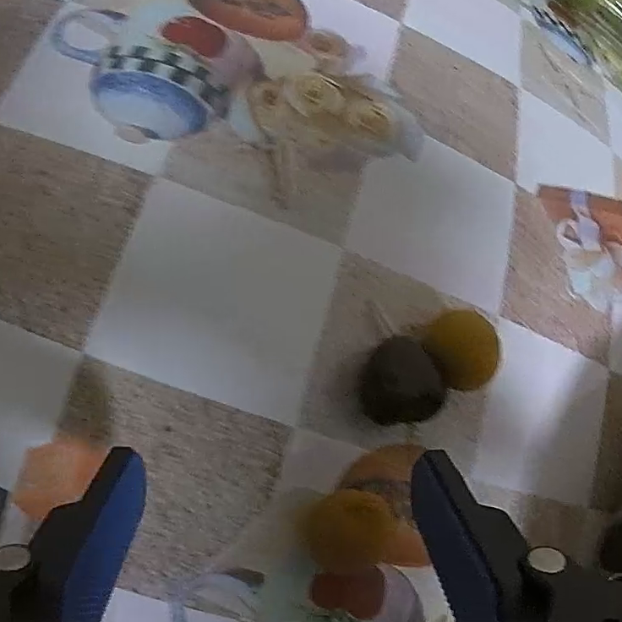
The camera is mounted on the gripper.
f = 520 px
how wide the dark fruit seen at (402, 385) is? (in inches)
Answer: 1.0
